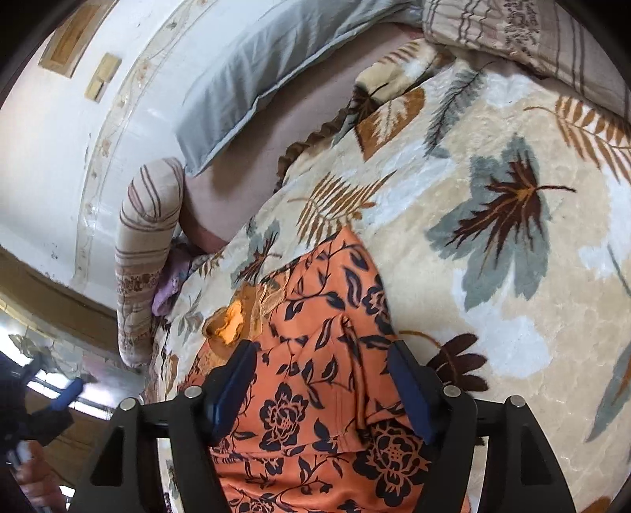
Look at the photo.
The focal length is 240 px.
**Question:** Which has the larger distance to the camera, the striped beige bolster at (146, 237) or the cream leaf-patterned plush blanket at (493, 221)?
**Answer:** the striped beige bolster

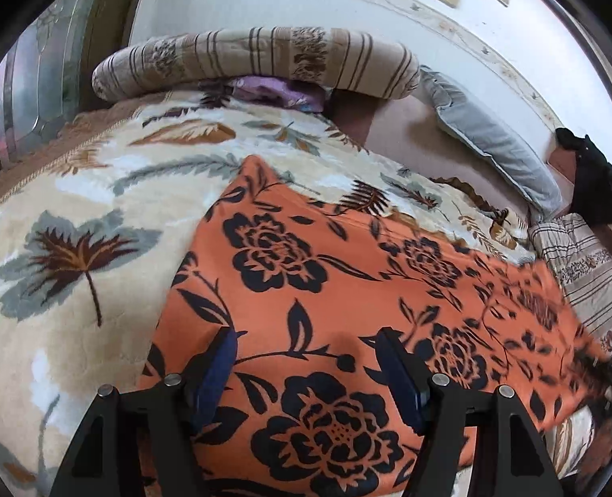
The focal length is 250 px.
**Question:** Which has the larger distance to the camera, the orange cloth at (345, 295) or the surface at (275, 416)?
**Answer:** the orange cloth at (345, 295)

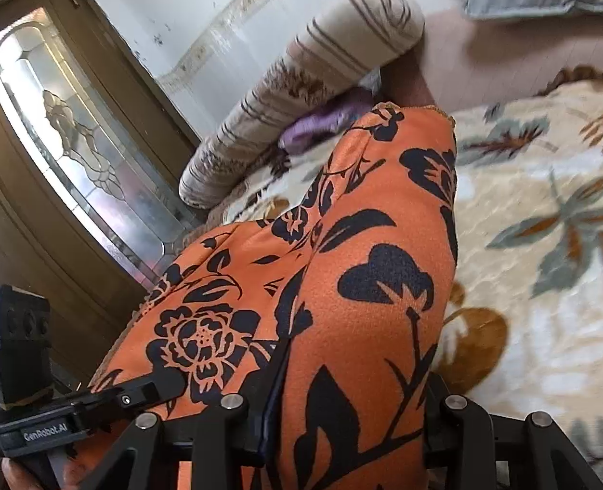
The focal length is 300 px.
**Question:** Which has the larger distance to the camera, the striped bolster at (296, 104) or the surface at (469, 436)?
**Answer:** the striped bolster at (296, 104)

